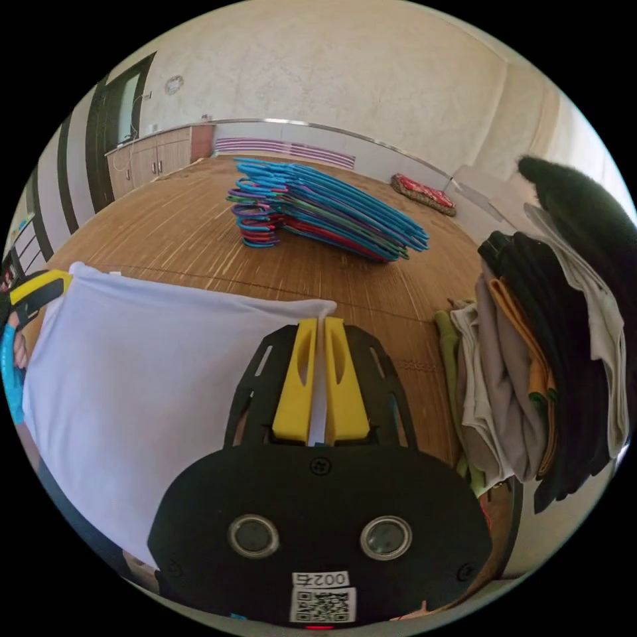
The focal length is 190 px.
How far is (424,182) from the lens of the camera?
54.79 inches

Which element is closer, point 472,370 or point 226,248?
point 472,370

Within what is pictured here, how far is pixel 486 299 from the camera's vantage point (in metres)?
0.217

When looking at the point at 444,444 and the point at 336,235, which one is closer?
the point at 444,444

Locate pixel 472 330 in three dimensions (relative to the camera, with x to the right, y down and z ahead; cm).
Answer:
(24.8, 1.1, 24.5)

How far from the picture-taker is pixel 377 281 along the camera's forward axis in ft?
1.221

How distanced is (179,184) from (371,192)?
3.588 ft

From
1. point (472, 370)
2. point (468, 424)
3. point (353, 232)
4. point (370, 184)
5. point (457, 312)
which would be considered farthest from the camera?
point (370, 184)

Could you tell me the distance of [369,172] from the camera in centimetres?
139.8

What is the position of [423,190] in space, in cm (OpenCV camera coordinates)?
(88.0, -113.6, 121.1)

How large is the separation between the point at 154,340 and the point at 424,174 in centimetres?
225.7

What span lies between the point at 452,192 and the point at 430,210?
0.632 m

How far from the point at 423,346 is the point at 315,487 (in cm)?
31.0

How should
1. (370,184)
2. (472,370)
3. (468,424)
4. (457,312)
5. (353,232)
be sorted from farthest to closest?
(370,184) > (353,232) > (457,312) > (472,370) > (468,424)

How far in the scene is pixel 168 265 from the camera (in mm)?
262

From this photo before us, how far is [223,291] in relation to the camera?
0.840 feet

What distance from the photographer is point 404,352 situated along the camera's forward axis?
0.274 m

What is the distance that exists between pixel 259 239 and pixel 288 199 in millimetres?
98

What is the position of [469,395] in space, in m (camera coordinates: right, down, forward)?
(0.209, 0.101, 0.199)

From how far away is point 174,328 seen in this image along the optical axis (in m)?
0.190

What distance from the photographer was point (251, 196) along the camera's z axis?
23.8 centimetres

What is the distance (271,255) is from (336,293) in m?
0.146

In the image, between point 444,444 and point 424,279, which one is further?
point 424,279
